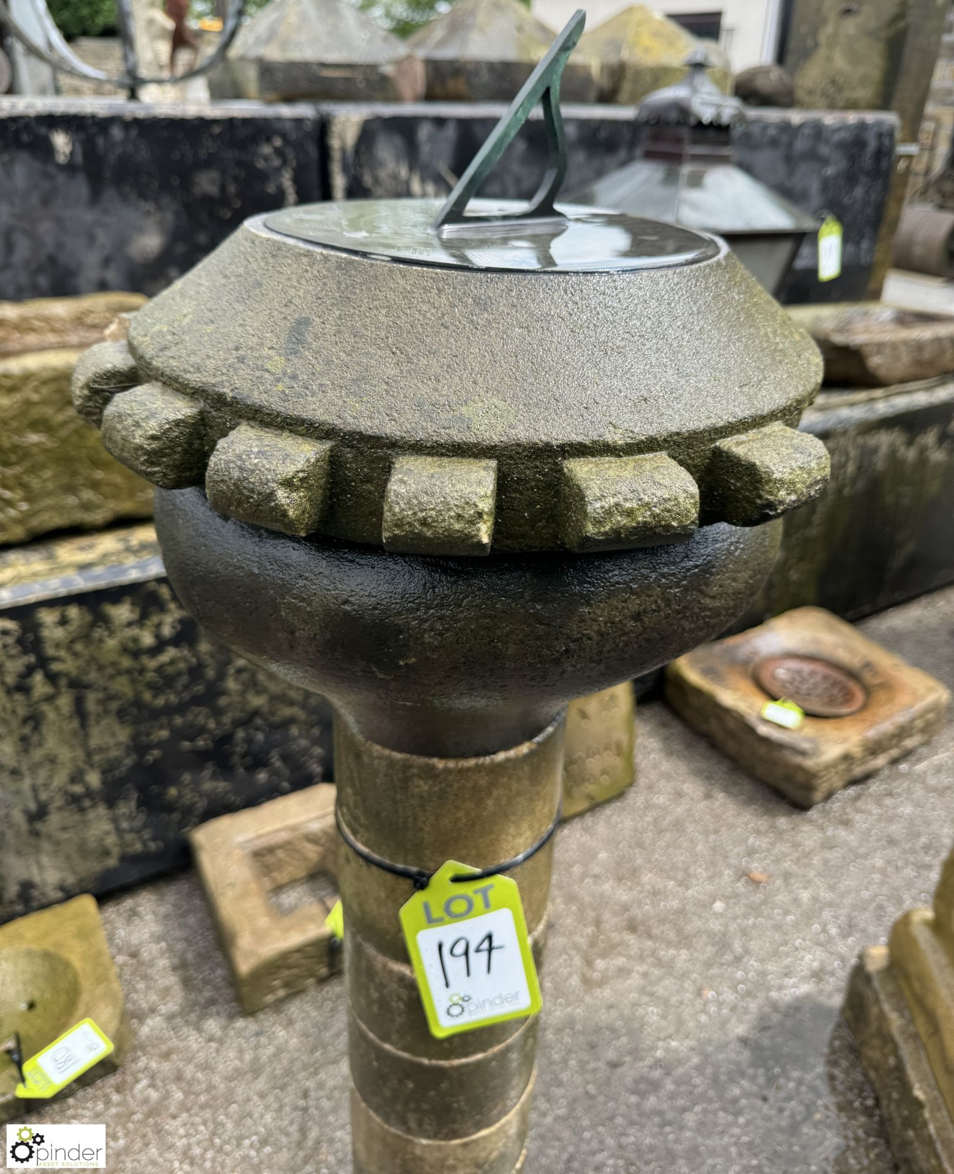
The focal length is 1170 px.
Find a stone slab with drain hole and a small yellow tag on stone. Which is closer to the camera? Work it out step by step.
Stone slab with drain hole: at (823, 687), depth ≈ 178.1 cm
Small yellow tag on stone: at (471, 952), depth ≈ 81.6 cm
Depths: 81.6 < 178.1
Answer: small yellow tag on stone
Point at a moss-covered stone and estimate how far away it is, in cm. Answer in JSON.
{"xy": [626, 502], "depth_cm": 61.9}
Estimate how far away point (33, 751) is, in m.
1.288
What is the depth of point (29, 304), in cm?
138.5
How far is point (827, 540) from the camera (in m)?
1.907
